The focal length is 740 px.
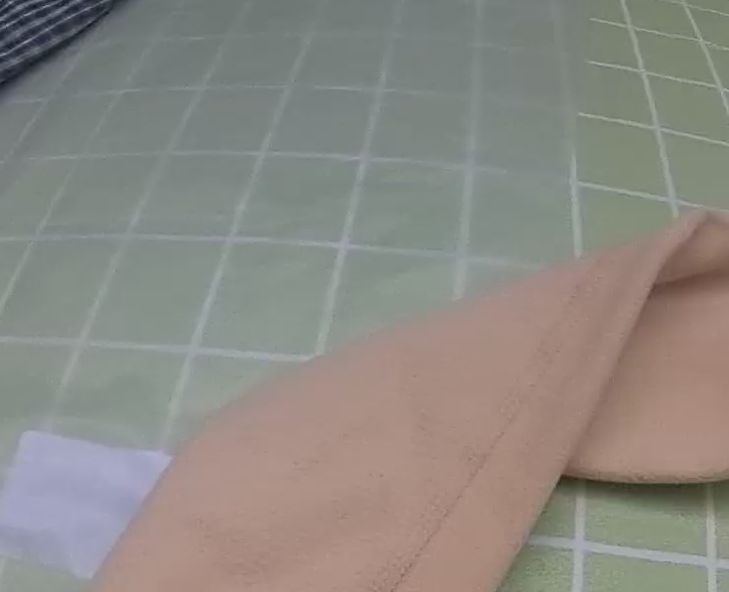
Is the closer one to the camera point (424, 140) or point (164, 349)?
point (164, 349)

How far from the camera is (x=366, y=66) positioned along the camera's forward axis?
12.50 inches

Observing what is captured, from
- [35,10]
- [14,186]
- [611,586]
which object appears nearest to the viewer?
[611,586]

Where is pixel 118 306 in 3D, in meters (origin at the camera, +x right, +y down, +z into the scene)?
(-0.079, 0.001, 0.232)

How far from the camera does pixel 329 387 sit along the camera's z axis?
0.19 m

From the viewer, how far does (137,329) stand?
22.5 cm

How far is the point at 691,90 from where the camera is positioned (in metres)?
0.31

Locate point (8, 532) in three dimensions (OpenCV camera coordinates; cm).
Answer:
(-10.0, 6.1, 18.1)

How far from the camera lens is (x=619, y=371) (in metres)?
0.21

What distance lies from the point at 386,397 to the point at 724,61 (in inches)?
10.89

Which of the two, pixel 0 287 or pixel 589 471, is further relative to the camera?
pixel 0 287

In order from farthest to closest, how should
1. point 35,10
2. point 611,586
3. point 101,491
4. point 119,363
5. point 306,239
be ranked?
point 35,10
point 306,239
point 119,363
point 101,491
point 611,586

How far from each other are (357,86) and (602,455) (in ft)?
0.62

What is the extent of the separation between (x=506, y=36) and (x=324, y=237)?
0.16 metres

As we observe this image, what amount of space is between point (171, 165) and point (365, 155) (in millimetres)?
73

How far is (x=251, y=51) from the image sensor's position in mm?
331

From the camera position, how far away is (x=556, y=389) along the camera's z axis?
0.19m

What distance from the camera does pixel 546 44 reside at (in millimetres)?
332

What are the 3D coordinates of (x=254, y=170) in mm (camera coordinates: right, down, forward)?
(-40, -48, 272)

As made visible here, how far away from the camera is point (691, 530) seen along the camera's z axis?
0.583ft

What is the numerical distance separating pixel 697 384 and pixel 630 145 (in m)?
0.12

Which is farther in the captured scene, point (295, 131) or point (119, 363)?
point (295, 131)
